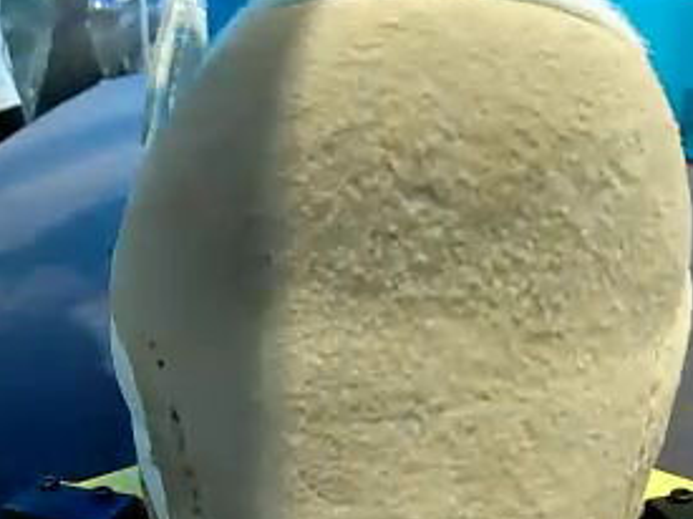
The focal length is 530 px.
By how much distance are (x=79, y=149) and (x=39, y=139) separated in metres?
0.112

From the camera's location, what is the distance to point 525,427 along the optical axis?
53 mm

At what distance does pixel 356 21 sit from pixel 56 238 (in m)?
0.293

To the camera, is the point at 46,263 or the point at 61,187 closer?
the point at 46,263

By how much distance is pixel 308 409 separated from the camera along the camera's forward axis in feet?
0.170

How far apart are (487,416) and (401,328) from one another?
13 mm

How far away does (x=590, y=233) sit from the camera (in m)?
0.052

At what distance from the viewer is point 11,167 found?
429mm

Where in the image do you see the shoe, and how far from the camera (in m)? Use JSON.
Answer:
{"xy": [409, 278], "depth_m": 0.051}

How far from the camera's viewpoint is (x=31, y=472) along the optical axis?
137mm

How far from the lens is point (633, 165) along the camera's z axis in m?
0.051

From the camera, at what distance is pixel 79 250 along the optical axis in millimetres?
267

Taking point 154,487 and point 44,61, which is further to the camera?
point 44,61

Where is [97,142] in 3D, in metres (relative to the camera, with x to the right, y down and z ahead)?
(-0.245, -0.114, 0.471)

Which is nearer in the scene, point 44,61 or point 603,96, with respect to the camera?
point 603,96

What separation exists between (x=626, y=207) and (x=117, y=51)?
229.8 cm

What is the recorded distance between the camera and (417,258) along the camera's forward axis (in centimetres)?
5.1

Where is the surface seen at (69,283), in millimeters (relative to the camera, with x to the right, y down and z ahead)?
(-138, 11, 238)
